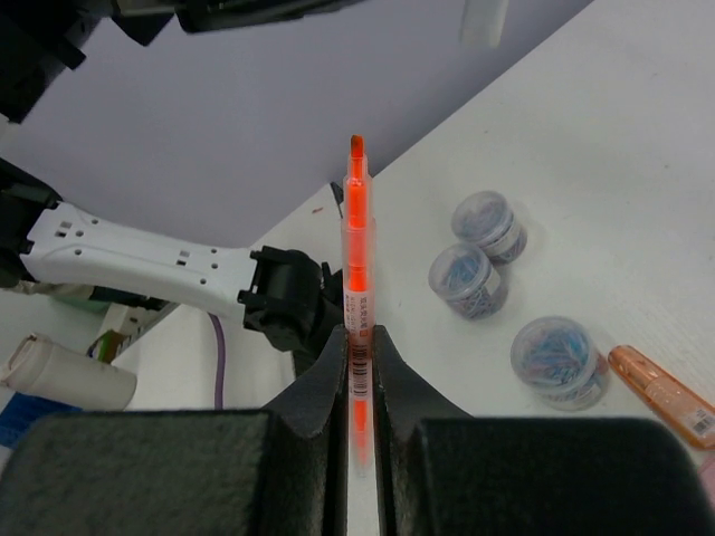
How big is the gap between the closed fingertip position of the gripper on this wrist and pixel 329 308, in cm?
31.9

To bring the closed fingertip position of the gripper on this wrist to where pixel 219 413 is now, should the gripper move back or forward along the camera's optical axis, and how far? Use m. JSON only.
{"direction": "back", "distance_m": 0.115}

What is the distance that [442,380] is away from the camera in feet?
1.386

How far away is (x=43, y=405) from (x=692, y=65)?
242.0 centimetres

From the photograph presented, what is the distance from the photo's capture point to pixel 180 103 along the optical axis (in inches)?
22.67

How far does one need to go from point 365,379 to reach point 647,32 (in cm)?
54.3

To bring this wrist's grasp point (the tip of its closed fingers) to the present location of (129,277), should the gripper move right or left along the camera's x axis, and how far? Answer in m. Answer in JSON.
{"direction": "left", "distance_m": 0.208}

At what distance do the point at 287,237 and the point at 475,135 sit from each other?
0.326m

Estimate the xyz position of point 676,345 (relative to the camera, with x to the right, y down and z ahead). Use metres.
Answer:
(0.226, 0.052, 0.317)

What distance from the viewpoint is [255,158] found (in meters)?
0.653

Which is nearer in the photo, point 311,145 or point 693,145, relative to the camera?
point 693,145

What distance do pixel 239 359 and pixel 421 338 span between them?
297mm

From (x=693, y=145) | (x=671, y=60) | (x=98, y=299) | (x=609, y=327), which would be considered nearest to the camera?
(x=609, y=327)

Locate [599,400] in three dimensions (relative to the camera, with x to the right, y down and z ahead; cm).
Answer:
(17.7, 9.5, 33.1)

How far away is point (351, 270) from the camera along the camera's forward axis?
12.8cm

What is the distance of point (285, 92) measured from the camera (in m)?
0.596

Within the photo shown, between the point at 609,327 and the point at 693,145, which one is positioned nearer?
the point at 609,327

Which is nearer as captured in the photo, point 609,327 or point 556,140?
point 609,327

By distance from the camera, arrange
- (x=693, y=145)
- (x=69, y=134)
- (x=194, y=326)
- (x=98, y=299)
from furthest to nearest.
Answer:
(x=98, y=299) → (x=194, y=326) → (x=69, y=134) → (x=693, y=145)

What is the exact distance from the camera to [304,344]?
0.451m

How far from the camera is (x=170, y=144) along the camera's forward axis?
0.610m

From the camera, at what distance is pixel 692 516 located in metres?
0.030

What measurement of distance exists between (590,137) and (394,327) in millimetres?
287

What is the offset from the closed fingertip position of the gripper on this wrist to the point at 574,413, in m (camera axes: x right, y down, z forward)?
(0.163, 0.090, 0.188)

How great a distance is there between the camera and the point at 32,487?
3.1 cm

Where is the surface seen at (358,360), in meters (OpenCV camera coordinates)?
(-0.003, 0.026, 0.135)

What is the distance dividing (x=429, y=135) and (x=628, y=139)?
0.269 m
